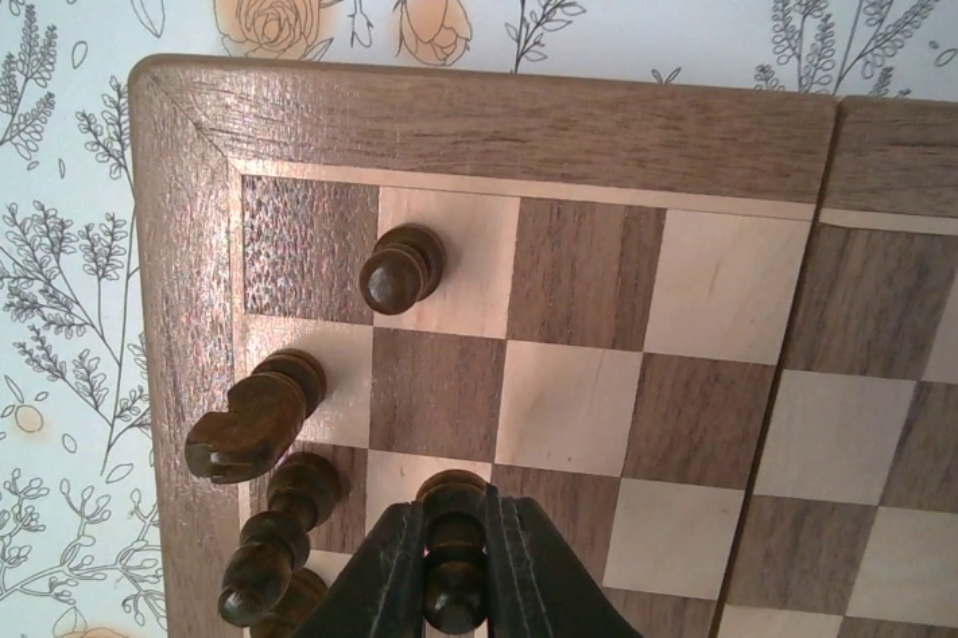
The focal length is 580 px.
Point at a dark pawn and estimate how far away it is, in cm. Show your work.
Pixel: (271, 555)
Endpoints: (246, 524), (306, 557)
Apparent size = sqrt((306 - 246)^2 + (557 - 524)^2) = 68 px
Real size ≈ 1.4 cm
Depth = focal length * real size / apparent size = 580 * 1.4 / 68 = 11.9 cm
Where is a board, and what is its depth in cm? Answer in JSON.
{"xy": [588, 377], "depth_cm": 12.8}
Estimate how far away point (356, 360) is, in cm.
13.2
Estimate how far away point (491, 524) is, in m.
0.079
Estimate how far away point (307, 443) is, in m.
0.139
